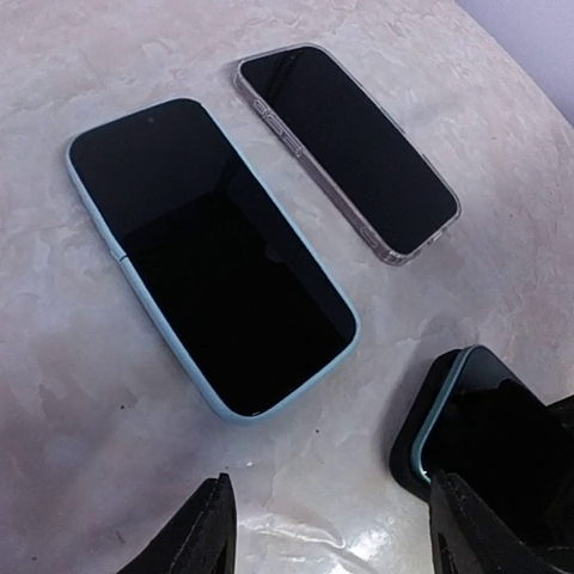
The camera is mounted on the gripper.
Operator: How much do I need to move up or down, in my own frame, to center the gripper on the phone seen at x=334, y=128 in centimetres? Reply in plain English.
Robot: Looking through the wrist camera, the vertical separation between the gripper's forward line and the phone seen at x=334, y=128 is 6.8 centimeters up.
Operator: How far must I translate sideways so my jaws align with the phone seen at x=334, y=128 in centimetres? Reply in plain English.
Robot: In the left-right direction, the phone seen at x=334, y=128 is displaced from the claw by 0.4 centimeters right.
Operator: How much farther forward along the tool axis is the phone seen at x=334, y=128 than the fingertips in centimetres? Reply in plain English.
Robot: The phone seen at x=334, y=128 lies ahead of the gripper tips, along the gripper axis, by 18.2 centimeters.
